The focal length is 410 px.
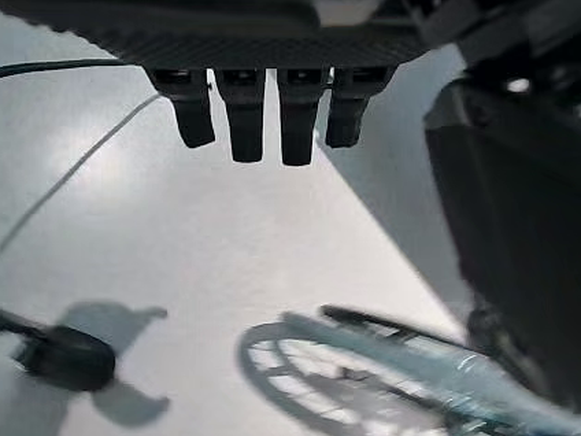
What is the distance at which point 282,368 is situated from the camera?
0.66 metres

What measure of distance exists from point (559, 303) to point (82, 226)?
60.5cm

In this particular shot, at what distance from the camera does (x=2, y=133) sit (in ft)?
1.78

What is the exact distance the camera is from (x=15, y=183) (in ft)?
1.79

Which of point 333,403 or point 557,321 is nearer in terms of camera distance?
point 557,321

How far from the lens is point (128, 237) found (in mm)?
588

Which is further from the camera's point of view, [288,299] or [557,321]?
[288,299]

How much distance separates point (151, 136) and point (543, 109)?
0.62 metres

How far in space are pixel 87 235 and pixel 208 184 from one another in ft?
0.61

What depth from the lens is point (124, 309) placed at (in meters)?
0.58

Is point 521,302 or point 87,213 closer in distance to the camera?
point 521,302

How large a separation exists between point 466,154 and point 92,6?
0.06 m

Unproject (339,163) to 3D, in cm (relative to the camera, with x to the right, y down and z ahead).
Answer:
(8.5, -9.5, 72.1)

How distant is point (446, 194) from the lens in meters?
0.07

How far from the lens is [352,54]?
67mm

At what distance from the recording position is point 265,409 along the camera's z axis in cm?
63.8

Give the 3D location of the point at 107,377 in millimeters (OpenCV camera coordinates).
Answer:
(-248, 216, 564)

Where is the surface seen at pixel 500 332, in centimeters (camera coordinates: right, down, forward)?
(3.9, 2.1, 7.8)

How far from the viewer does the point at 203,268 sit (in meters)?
0.62

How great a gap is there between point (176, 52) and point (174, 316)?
1.903 ft

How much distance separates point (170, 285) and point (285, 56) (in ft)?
1.89
